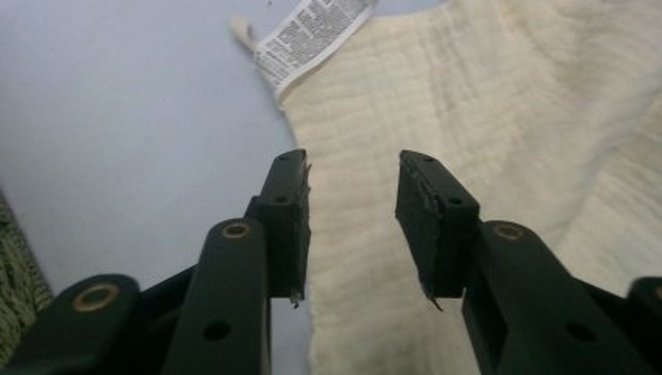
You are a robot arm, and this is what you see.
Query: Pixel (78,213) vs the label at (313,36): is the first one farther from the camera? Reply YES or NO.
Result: NO
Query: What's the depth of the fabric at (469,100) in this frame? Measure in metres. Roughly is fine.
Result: roughly 0.17 metres
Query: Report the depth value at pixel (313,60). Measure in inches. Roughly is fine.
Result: roughly 7 inches
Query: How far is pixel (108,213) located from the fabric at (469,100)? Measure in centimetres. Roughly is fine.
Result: roughly 18 centimetres
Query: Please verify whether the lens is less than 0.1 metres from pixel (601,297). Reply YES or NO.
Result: YES
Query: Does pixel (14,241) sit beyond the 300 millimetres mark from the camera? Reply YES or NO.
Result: NO
